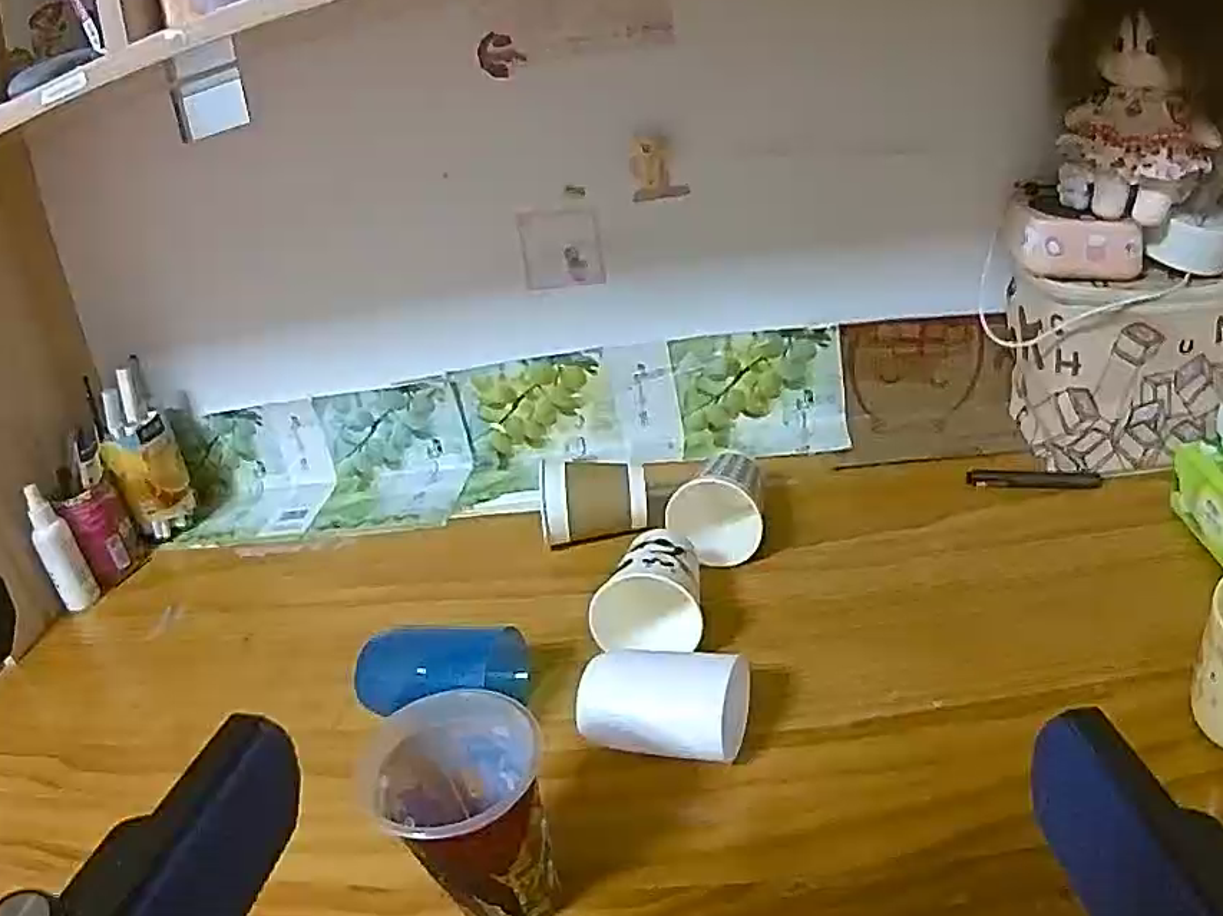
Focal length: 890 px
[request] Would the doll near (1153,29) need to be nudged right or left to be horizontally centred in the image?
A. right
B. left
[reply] B
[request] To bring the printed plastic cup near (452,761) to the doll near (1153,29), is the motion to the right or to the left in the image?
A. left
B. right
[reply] B
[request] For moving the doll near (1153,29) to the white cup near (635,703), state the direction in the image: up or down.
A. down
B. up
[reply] A
